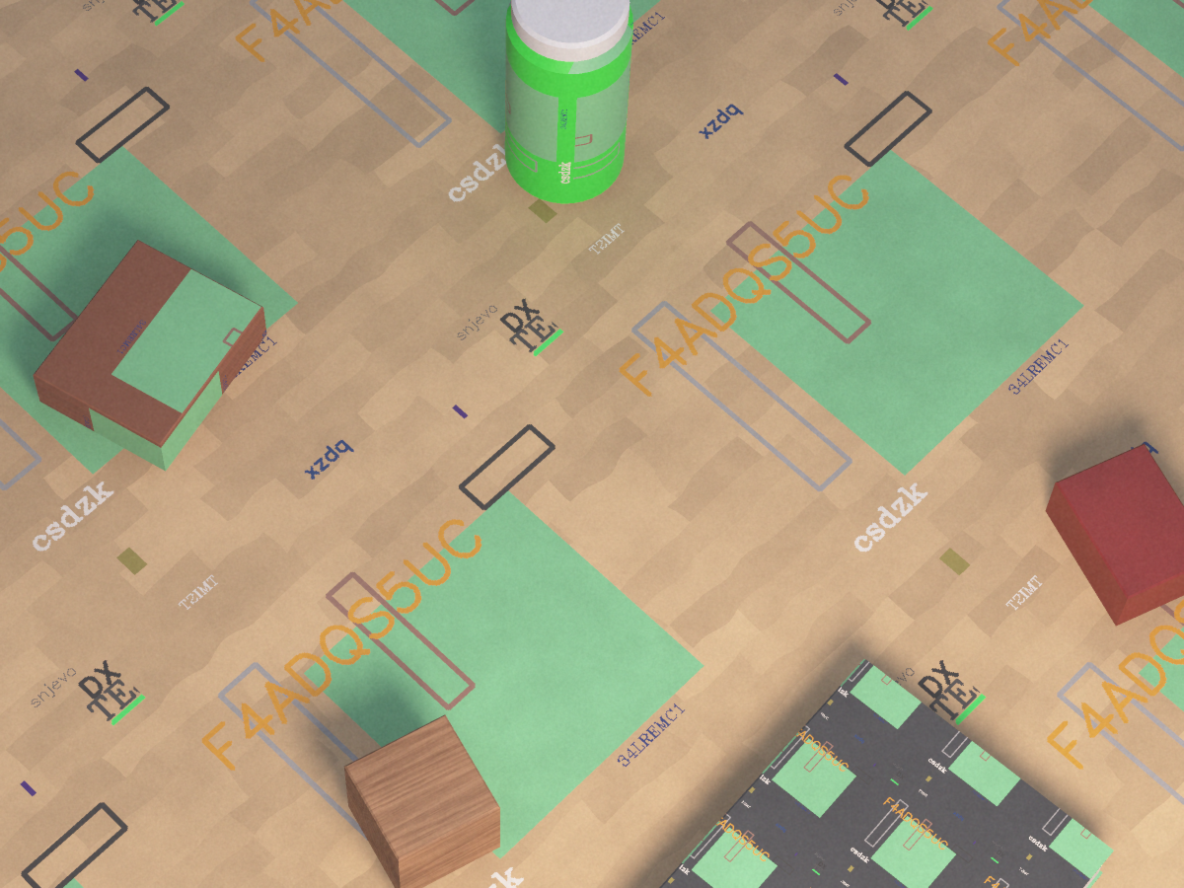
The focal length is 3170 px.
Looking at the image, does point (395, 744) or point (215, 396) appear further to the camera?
point (215, 396)

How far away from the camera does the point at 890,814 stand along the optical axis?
1.479 metres

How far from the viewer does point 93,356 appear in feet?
5.190

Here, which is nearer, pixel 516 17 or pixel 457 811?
pixel 457 811

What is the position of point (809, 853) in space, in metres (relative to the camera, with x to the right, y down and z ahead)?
(0.101, 0.190, 1.469)

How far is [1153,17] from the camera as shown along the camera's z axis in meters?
1.732

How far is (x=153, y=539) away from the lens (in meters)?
1.569

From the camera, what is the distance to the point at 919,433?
160.8 centimetres

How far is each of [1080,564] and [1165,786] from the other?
12.0 cm

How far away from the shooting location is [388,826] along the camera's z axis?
4.745ft

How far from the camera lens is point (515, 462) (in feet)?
5.230

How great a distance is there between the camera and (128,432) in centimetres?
157.0

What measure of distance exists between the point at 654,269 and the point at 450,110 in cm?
14.5

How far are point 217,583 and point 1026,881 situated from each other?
16.44 inches

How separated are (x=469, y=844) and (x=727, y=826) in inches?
4.73

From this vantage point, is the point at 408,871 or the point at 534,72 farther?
the point at 534,72

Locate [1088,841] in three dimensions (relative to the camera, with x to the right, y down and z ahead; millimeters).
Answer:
(231, 185, 1476)
